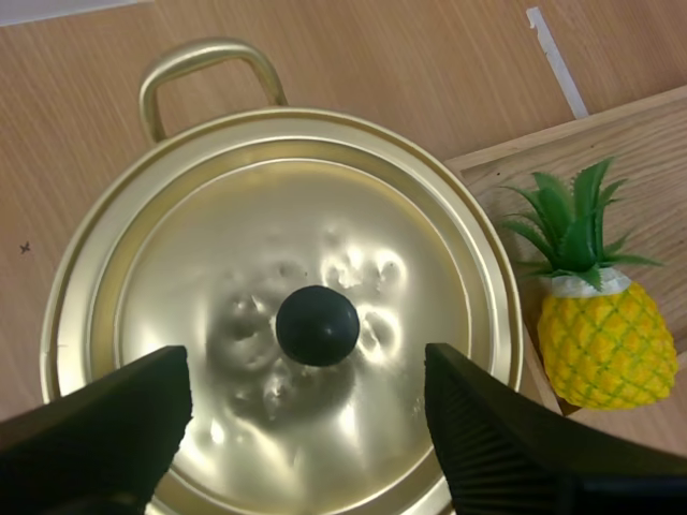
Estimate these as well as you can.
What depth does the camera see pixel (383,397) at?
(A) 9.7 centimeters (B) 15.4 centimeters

(B) 15.4 centimeters

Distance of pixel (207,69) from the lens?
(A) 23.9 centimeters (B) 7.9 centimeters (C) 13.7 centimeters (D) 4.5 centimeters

(A) 23.9 centimeters

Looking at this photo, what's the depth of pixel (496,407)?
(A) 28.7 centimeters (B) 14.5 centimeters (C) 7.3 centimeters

(C) 7.3 centimeters

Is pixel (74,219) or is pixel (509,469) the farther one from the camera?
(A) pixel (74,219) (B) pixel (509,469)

(A) pixel (74,219)

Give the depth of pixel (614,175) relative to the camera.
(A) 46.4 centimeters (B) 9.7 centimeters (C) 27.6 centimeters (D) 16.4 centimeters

(C) 27.6 centimeters

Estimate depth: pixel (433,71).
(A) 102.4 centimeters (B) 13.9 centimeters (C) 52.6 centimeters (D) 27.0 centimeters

(D) 27.0 centimeters

